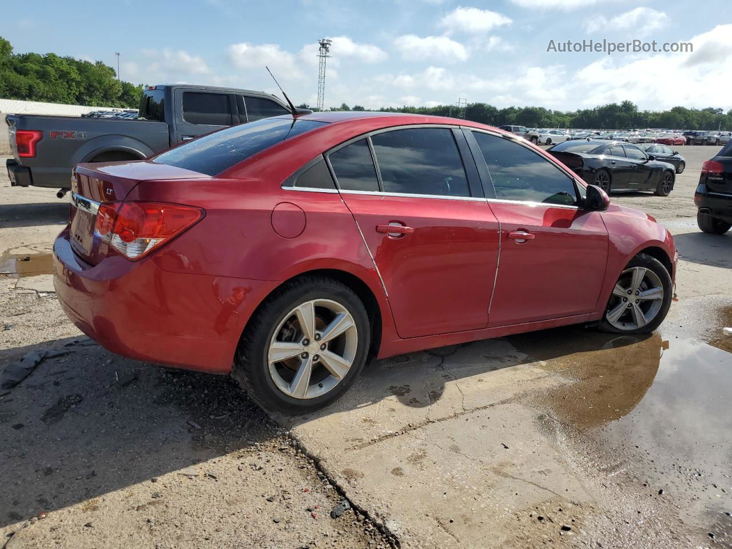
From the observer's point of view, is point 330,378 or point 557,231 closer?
point 330,378

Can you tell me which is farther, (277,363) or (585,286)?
(585,286)

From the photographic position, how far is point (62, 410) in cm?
308

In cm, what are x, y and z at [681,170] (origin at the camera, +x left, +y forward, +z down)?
(-1462, 2706, -481)

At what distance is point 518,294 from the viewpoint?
391cm

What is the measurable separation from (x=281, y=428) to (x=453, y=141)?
2053 millimetres

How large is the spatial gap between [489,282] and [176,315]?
195 cm

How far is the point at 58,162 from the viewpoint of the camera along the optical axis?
7.66 m

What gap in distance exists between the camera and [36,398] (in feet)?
10.5

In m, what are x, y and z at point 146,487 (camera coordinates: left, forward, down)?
(0.95, 2.52, 0.92)

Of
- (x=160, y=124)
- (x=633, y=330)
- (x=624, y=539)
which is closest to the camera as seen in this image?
(x=624, y=539)

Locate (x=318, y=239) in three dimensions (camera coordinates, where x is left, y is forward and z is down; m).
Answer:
(0.24, 2.95, -0.17)

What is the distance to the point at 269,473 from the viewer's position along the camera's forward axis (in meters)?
2.67

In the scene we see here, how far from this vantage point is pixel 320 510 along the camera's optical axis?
2438 mm

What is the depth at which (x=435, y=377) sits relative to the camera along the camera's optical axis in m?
3.81

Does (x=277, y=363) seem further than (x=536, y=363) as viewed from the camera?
No

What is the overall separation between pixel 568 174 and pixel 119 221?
3.09 metres

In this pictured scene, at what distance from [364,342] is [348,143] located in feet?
3.67

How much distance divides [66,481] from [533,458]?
2.17 m

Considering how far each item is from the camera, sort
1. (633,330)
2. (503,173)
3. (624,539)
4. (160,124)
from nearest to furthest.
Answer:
(624,539) < (503,173) < (633,330) < (160,124)

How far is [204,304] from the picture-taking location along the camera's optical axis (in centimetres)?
273

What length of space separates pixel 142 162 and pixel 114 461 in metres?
1.80

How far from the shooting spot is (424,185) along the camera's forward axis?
138 inches
